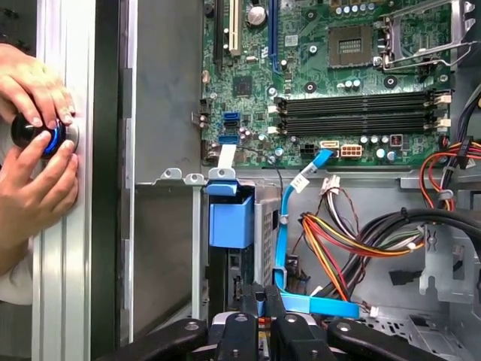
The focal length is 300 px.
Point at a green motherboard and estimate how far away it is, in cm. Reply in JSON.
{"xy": [318, 58], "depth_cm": 30.1}
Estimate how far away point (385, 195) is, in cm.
29.2
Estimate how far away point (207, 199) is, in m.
0.19
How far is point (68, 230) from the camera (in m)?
0.41
